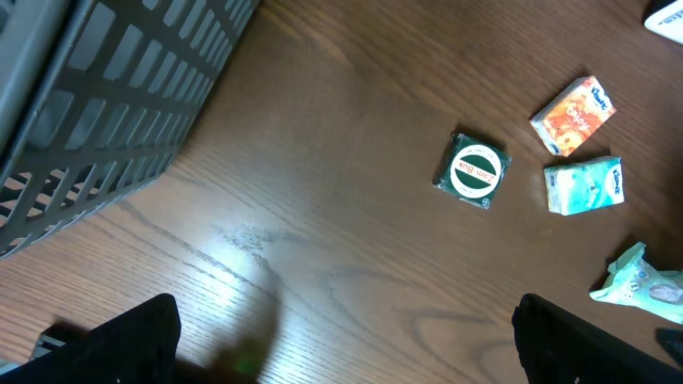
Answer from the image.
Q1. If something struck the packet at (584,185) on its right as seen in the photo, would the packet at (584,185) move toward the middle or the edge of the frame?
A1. the middle

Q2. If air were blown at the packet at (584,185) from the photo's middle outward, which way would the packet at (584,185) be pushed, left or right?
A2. right

